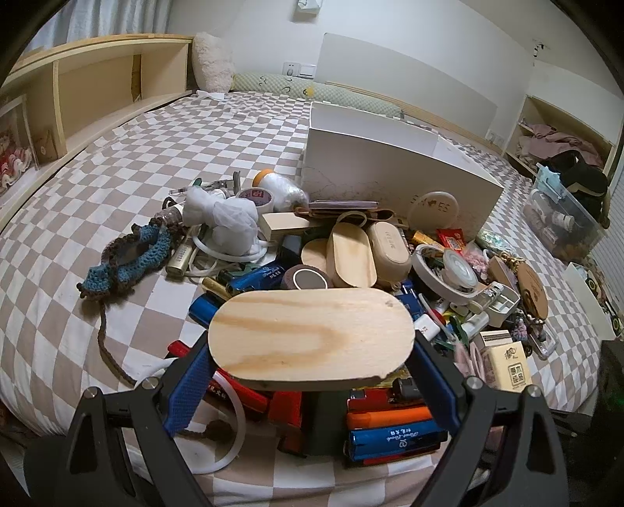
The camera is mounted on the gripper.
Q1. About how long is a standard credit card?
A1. A standard credit card is about 8.6 cm long.

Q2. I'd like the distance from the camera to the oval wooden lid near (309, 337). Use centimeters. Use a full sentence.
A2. The z-distance from the camera to the oval wooden lid near (309, 337) is 9.6 cm.

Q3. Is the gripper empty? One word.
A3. No

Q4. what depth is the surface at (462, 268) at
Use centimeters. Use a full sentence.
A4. The surface at (462, 268) lies at roughly 22.9 cm from the camera.

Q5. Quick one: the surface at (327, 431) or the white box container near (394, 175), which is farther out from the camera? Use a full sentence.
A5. Looking at the white box container near (394, 175) and the surface at (327, 431), the one further back is the white box container near (394, 175).

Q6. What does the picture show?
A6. A gripper holds an oval piece of pale wood above a bed with a checkered cover, where a pile of small items lies in front of an open white box.

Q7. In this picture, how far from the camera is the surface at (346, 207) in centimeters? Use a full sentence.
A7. The depth at the surface at (346, 207) is 21.9 cm.

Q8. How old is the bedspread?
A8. I can't tell its age from a photo.

